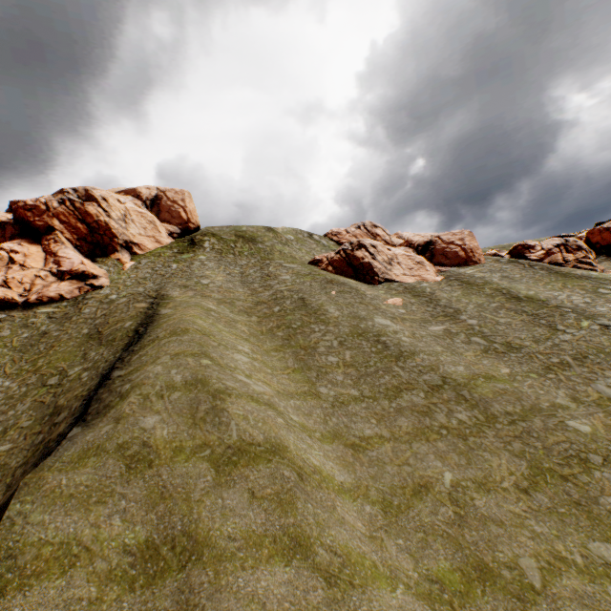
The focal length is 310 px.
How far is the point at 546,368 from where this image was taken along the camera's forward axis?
21.9 metres

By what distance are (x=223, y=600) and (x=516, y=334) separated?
27588 mm

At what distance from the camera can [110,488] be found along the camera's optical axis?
10.6 metres

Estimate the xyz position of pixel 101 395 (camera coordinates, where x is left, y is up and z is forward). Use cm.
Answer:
(1079, -478, 1617)

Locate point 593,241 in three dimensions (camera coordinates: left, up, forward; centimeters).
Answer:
(-4755, 1065, 5047)

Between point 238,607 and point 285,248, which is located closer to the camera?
point 238,607

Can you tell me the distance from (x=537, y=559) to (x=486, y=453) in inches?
192

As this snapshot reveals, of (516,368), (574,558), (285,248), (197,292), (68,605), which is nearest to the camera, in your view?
(68,605)

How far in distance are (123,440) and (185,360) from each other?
18.6 feet

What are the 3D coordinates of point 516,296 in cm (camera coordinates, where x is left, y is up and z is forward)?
(-2226, 95, 3216)

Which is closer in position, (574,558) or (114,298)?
(574,558)

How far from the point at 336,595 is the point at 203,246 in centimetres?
4646

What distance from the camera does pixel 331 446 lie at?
15703 millimetres

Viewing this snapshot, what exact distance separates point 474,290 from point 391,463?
87.2 ft

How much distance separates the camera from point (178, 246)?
48469 millimetres

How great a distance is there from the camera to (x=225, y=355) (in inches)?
777

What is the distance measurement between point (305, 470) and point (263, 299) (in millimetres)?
23442

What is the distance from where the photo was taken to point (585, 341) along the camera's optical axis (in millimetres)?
23859

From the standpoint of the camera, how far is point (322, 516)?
1110 centimetres

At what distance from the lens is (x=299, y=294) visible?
113ft

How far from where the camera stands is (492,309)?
30219 millimetres

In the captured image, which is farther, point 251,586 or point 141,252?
point 141,252

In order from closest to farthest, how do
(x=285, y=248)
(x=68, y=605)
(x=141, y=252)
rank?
1. (x=68, y=605)
2. (x=141, y=252)
3. (x=285, y=248)
